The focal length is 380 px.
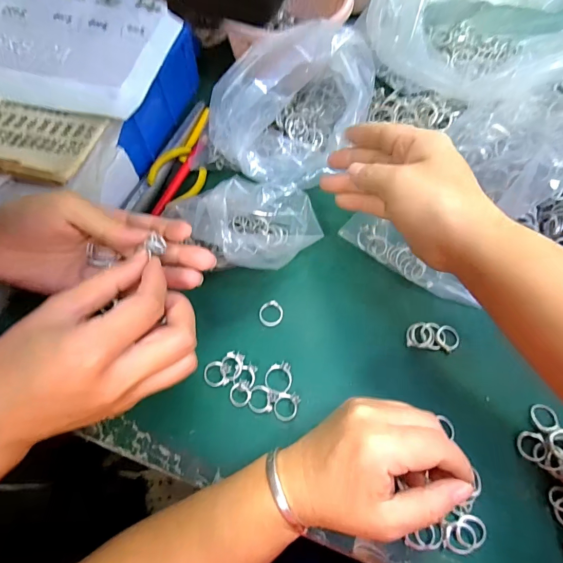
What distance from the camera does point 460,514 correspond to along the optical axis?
279 millimetres

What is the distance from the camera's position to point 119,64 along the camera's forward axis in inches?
13.62

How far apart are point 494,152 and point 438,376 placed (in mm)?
206

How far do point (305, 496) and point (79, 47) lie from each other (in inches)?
16.61

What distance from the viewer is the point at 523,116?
1.220 feet

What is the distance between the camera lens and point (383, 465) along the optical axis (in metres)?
0.216

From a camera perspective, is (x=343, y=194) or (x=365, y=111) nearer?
(x=343, y=194)

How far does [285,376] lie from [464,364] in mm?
154

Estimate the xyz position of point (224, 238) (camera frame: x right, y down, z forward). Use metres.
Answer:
(-0.044, -0.033, 0.297)

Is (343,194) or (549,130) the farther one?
(549,130)

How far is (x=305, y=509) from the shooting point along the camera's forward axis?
236 millimetres

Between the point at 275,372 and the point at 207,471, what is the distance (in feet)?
0.302

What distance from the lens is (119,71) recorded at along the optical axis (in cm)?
34.3

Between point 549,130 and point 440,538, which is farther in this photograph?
point 549,130

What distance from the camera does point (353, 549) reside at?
274mm

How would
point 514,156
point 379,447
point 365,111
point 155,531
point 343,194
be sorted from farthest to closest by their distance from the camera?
point 365,111 → point 514,156 → point 343,194 → point 155,531 → point 379,447

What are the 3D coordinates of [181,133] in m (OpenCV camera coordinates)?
(-0.112, -0.166, 0.429)

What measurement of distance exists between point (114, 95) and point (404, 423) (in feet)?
1.129

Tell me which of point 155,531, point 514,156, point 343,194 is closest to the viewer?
point 155,531

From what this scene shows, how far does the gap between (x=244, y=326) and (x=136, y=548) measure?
0.572ft

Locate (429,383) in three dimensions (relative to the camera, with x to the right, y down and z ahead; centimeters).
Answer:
(12.5, 8.6, 32.3)

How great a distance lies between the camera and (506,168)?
0.345 m

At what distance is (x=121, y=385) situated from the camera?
0.193 metres
